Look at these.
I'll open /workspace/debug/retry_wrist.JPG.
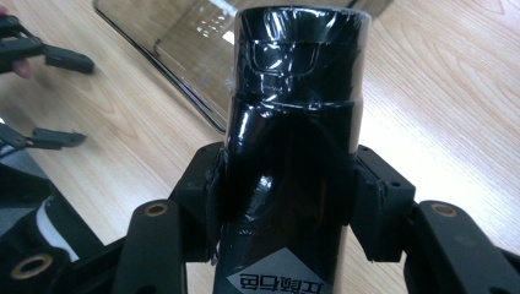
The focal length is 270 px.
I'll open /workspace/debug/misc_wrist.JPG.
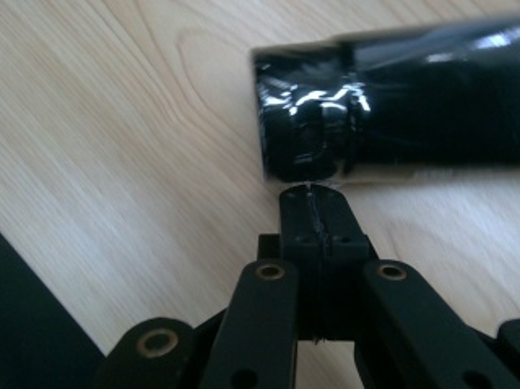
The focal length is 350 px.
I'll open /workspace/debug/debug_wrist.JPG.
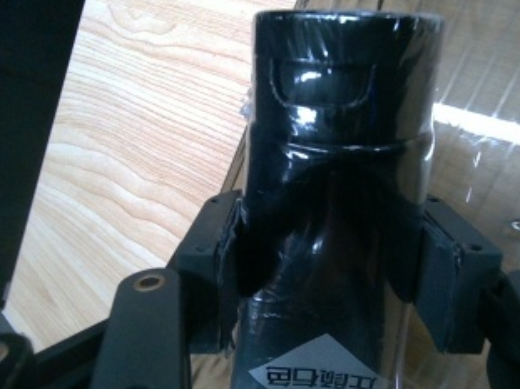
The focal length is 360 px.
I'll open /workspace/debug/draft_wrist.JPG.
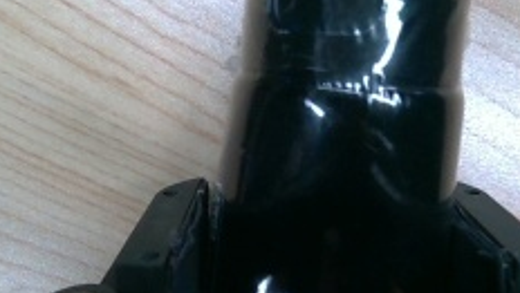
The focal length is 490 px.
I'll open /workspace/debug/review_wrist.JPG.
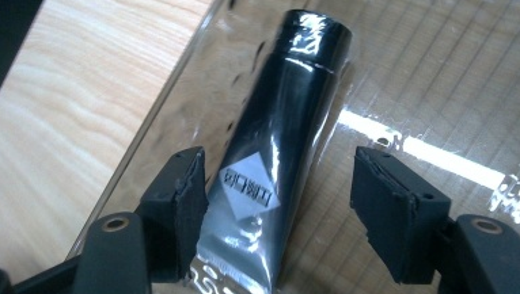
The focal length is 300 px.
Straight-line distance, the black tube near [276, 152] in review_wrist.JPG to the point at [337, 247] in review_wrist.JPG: 0.062 m.
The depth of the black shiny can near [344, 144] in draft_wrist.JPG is 0.070 m.
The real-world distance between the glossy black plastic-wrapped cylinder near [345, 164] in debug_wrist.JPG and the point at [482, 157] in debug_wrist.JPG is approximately 0.098 m.
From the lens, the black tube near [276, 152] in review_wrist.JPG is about 0.145 m away.
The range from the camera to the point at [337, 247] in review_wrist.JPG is 0.157 m.
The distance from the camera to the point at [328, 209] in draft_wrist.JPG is 0.071 m.
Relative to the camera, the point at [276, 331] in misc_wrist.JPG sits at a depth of 0.055 m.
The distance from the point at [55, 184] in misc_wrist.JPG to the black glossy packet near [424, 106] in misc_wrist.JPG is 0.128 m.
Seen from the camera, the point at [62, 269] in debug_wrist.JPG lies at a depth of 0.301 m.
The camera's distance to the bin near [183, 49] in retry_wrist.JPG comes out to 0.264 m.
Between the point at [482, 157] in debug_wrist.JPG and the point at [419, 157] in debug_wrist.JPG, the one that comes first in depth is the point at [419, 157] in debug_wrist.JPG.
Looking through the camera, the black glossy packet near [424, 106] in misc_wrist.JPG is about 0.094 m away.
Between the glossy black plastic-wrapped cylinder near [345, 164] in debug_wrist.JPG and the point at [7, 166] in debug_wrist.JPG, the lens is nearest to the glossy black plastic-wrapped cylinder near [345, 164] in debug_wrist.JPG.
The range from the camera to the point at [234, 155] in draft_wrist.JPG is 0.078 m.
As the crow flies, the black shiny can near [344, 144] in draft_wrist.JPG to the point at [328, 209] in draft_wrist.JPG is 0.010 m.
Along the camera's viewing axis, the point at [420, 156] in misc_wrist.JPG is 0.098 m out.
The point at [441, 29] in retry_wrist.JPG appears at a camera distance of 0.218 m.
